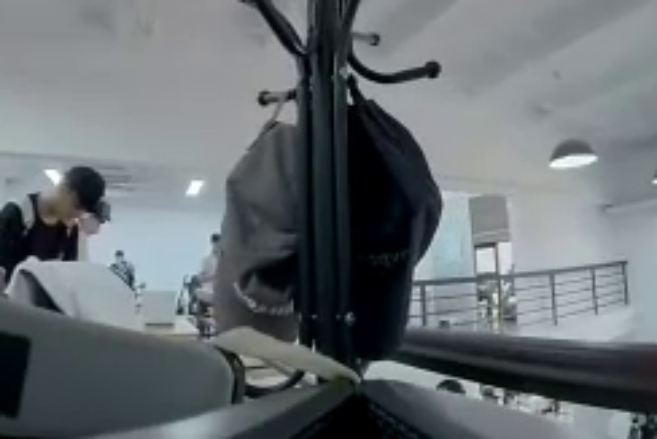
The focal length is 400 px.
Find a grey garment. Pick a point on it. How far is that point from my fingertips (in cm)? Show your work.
Where the fingertips would meet: pixel (335, 377), depth ≈ 10.7 cm
Grey garment: pixel (259, 222), depth ≈ 39.4 cm
Ahead = object depth − fingertip depth = 39.4 − 10.7 = 28.7 cm
Right of the fingertips ≈ -9.3 cm
Down from the fingertips ≈ -1.8 cm
Total distance = √(ahead² + right² + down²) = √(28.7² + (-9.3)² + (-1.8)²) = 30.2 cm
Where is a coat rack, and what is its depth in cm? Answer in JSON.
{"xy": [327, 60], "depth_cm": 39.9}
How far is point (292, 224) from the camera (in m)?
0.393
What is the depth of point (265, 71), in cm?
433.3
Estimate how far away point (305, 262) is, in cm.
37.0
